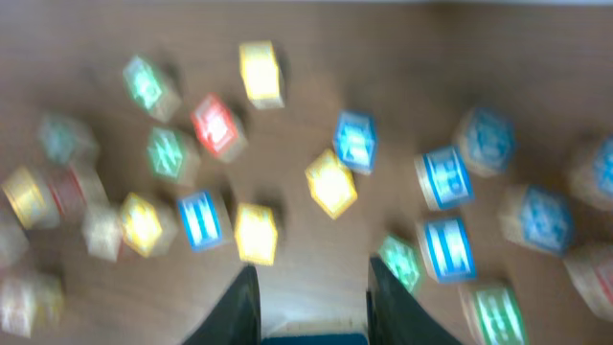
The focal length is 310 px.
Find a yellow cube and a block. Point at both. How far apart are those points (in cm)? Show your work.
Yellow cube: at (261, 71), depth ≈ 28.0 cm
Block: at (329, 173), depth ≈ 26.0 cm
Gap across the image ≈ 11.0 cm
Depth gap = 28.0 - 26.0 = 2.0 cm
Distance = √(gap across the image² + depth gap²) = √(11.0² + 2.0²) = 11.2 cm
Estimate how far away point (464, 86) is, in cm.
28.6
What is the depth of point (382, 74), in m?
0.297
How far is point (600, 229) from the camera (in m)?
0.257
